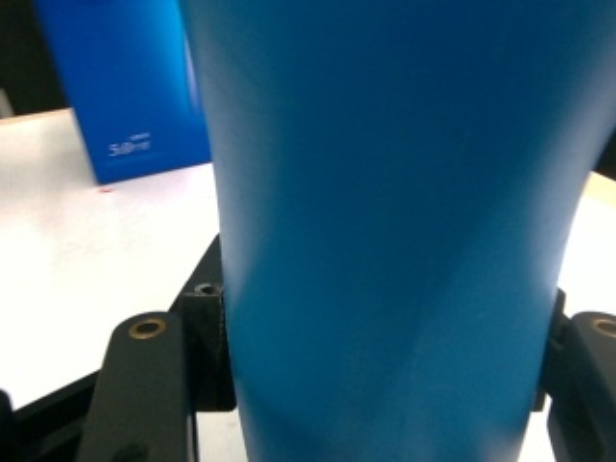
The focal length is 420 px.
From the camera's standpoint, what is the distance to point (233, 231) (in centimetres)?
6.2

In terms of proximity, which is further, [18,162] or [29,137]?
[29,137]

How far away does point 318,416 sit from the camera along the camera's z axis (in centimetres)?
6.6

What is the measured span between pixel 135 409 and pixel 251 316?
20 mm

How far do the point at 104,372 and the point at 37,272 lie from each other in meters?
0.26

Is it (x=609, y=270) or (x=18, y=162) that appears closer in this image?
(x=609, y=270)

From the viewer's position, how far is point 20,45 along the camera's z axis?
5.218 feet

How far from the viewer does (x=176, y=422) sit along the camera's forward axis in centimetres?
5.4

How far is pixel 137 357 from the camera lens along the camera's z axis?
66mm

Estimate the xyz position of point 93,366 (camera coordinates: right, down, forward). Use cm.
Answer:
(-11.1, 7.0, 21.6)

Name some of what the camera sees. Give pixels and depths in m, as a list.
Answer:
- bottle (387, 193): 0.048 m

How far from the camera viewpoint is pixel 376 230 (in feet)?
0.17

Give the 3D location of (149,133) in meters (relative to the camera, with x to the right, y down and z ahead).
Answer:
(-0.138, -0.085, 0.365)

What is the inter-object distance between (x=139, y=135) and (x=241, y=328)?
0.34 m

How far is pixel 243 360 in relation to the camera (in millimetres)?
72

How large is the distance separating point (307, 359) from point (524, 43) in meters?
0.05

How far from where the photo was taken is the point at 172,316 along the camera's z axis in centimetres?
7.7

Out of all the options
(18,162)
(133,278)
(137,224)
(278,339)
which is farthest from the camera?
(18,162)
